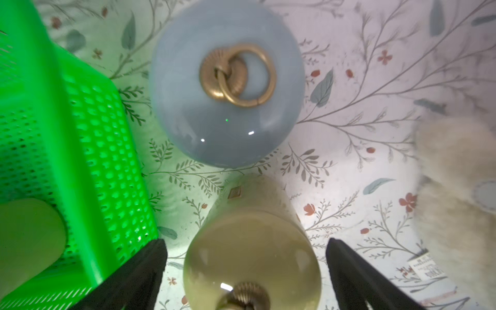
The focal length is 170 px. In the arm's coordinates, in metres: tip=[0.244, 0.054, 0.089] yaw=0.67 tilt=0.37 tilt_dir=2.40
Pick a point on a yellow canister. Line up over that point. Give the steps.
Yellow canister: pixel (252, 257)
Spot straight below the gripper: (247, 250)
Gap right in the image ≈ 0.003 m
Gap up in the image ≈ 0.003 m
Image right, in the arm's axes = (cos(yaw), sin(yaw)) = (cos(0.67), sin(0.67)) = (0.784, 0.621)
Image up, in the arm's axes = (-sin(yaw), cos(yaw)) = (-0.621, 0.784)
Move = gap right × image right + gap up × image up = 0.003 × (0.784, 0.621) + 0.003 × (-0.621, 0.784) = (0.000, 0.004) m
Target = tip + move = (0.244, 0.054) + (0.000, 0.004) = (0.244, 0.058) m
Length of the move = √(0.000² + 0.004²) = 0.004 m
Lined up before moving (within 0.02 m)? 0.004 < 0.02, so yes
